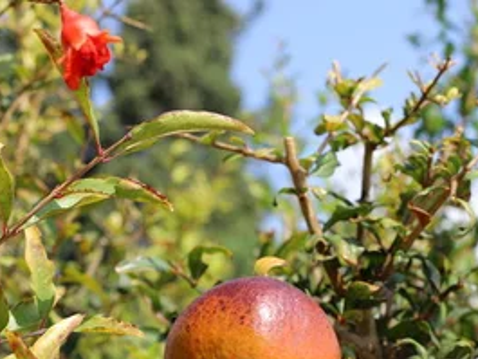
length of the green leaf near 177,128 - 5.8cm
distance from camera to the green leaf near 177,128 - 71.4cm
